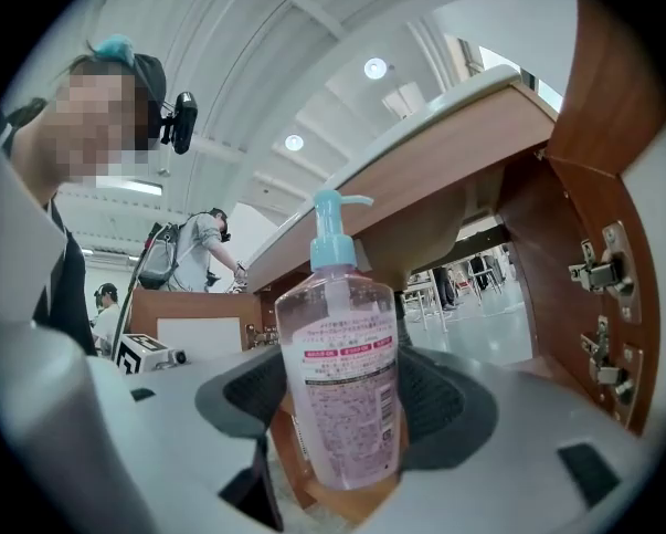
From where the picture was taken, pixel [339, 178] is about 194 millimeters away.
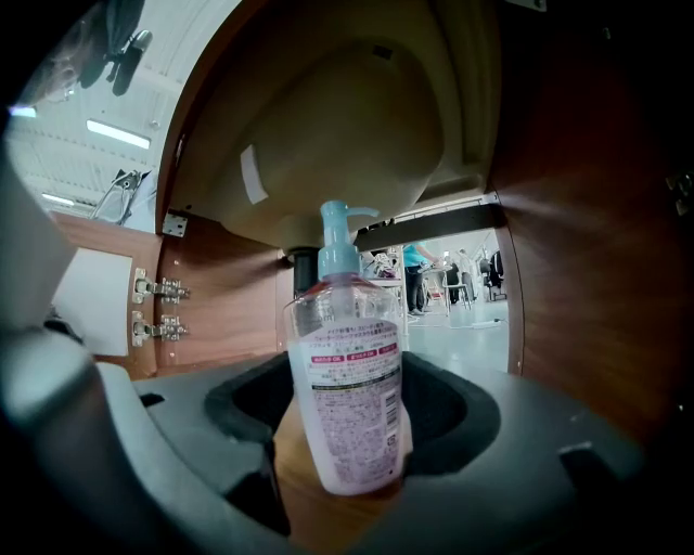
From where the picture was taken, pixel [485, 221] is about 241 millimeters away.
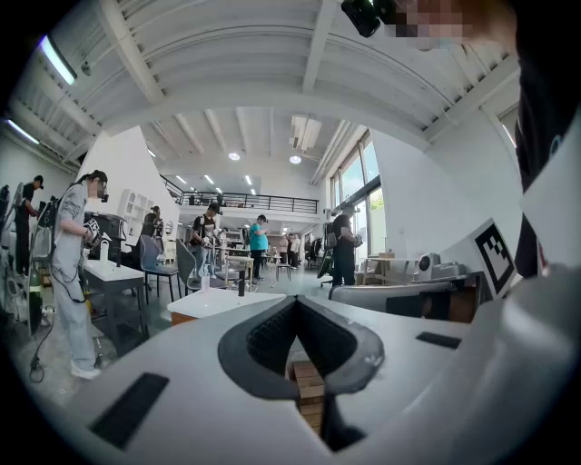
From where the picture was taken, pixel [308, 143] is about 4909 millimeters away.
